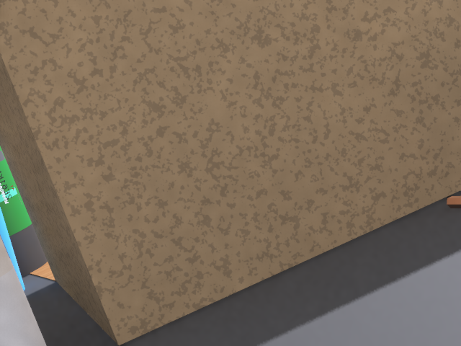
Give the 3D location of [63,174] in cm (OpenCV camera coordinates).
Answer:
(-9.6, 0.1, 60.5)

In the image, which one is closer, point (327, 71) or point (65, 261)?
point (327, 71)

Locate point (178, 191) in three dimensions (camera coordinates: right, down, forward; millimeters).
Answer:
(-30, 11, 624)

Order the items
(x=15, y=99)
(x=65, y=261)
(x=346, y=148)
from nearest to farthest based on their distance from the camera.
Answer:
(x=15, y=99)
(x=346, y=148)
(x=65, y=261)

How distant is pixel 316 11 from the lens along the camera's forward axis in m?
0.645

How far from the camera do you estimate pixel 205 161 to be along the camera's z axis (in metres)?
0.628

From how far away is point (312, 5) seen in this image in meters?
0.645

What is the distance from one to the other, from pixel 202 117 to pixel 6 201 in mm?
415

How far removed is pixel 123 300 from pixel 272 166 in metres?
0.121

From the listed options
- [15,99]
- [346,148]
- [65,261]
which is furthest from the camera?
[65,261]

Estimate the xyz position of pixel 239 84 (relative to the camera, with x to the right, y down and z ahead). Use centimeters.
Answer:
(0.5, -5.3, 63.3)

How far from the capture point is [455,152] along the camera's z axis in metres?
0.675

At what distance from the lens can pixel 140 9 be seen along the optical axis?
614 millimetres

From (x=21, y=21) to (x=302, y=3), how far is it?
170mm

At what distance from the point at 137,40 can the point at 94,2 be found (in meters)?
0.032

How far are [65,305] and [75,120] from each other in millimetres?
230

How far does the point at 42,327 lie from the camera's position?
74.7cm

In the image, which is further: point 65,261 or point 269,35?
point 65,261

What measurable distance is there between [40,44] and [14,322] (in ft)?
0.515

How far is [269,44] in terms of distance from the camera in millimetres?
637

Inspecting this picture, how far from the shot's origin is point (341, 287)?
1.862 ft

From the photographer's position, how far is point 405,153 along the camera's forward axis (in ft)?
2.182

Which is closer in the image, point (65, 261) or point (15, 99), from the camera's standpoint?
point (15, 99)
